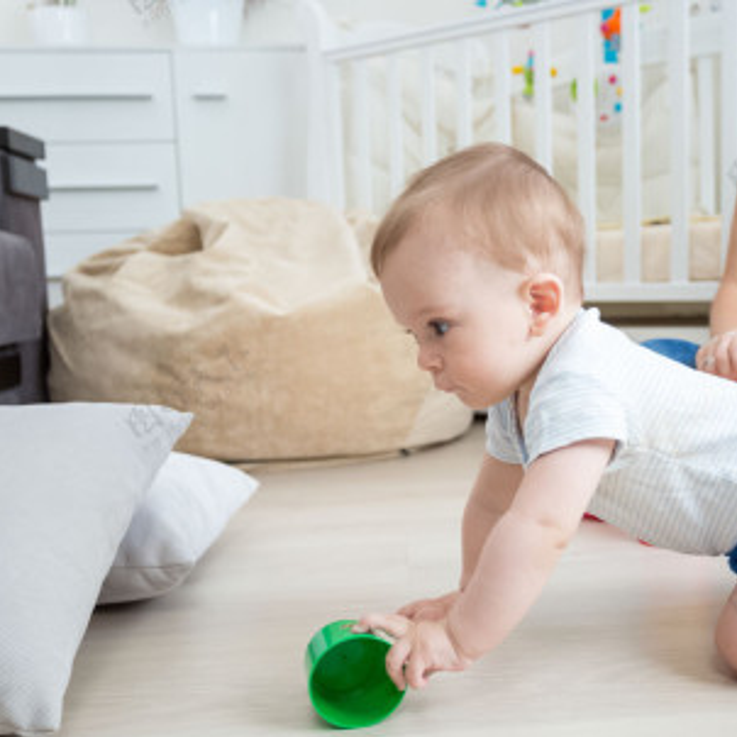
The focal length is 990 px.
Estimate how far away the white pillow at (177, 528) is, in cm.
94.5
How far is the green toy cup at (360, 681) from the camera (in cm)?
71.7
